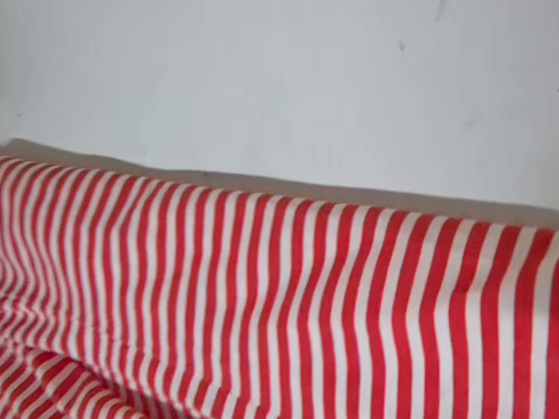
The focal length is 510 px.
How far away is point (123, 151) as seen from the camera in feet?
0.81

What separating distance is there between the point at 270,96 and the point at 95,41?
3.88 inches

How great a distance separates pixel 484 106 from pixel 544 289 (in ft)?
0.17

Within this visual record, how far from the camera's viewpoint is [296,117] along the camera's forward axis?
0.611ft

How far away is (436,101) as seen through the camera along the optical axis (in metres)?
0.15

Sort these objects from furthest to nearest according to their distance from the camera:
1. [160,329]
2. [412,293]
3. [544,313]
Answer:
[160,329]
[412,293]
[544,313]

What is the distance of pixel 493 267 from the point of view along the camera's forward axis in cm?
13.4

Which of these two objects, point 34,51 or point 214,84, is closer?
point 214,84

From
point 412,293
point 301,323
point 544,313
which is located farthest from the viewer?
point 301,323

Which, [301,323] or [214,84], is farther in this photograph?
[214,84]

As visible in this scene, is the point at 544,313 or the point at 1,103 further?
the point at 1,103

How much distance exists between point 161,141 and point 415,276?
0.13 meters

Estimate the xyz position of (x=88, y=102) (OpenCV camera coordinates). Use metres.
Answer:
(-0.079, -0.044, 0.260)

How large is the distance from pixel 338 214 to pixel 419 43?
0.189 feet

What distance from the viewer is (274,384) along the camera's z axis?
0.634 ft

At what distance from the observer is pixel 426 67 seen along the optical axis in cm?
15.2

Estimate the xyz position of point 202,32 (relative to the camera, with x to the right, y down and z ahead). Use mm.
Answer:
(-26, -63, 212)

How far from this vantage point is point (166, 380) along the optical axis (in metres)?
0.23

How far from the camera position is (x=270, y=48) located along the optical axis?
7.53 inches

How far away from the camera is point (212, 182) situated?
0.706ft

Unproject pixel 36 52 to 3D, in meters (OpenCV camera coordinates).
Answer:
(-0.106, -0.068, 0.281)

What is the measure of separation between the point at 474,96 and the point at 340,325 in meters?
0.08
